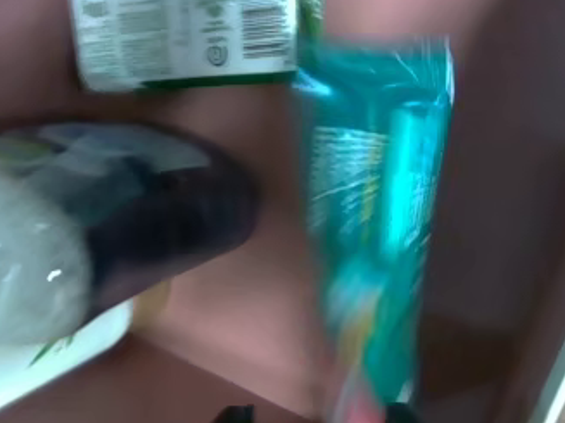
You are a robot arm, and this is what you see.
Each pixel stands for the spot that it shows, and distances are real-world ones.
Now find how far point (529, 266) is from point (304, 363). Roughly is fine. About 0.09 meters, straight-line.
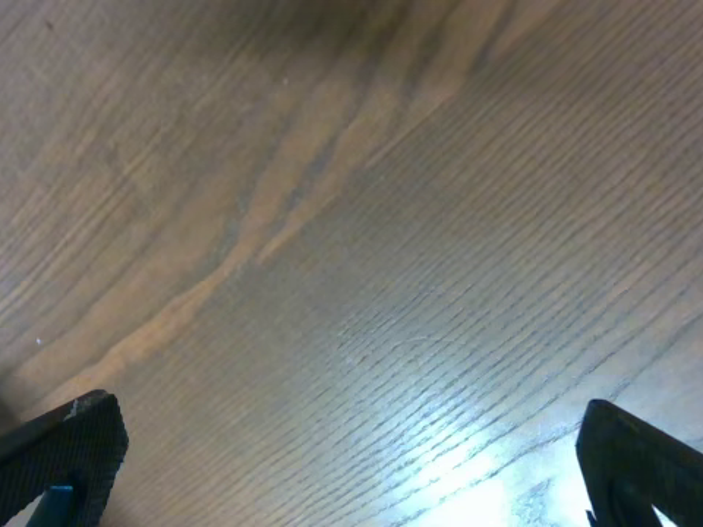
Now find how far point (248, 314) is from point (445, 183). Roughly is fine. About 0.13 meters, straight-line.
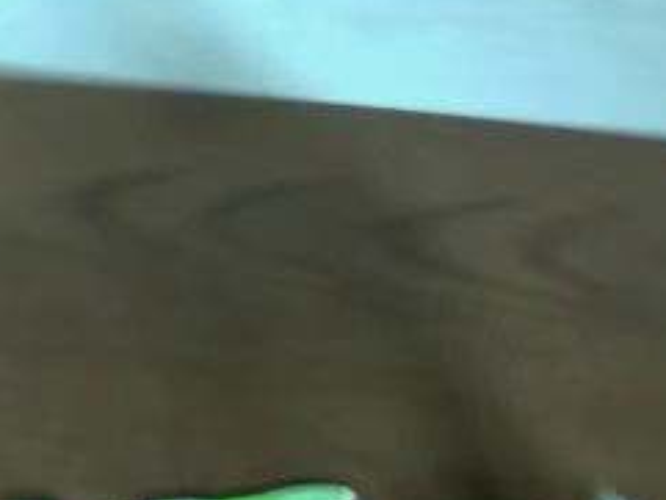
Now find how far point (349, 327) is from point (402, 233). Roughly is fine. About 0.08 meters, straight-line.
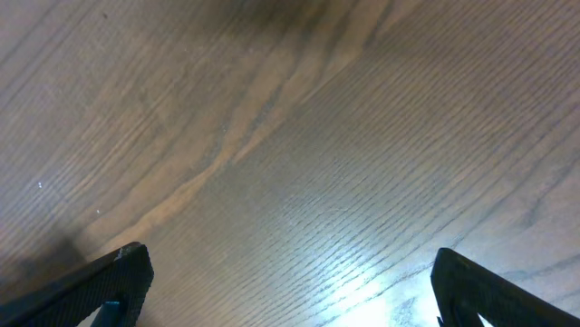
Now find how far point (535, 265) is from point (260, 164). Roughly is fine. About 0.23 meters, straight-line.
